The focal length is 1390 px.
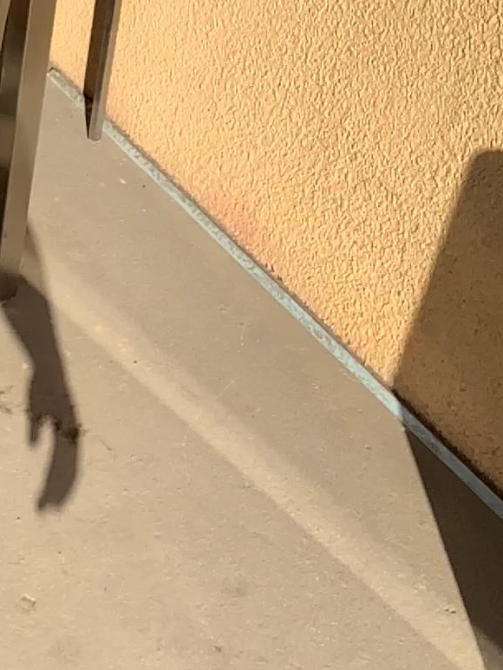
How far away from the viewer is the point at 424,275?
2207mm

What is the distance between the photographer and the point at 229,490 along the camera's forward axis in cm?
210

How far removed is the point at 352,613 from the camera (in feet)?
6.47

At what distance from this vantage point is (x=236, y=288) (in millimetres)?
2480

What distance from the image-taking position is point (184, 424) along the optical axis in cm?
219

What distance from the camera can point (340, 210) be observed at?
233 centimetres
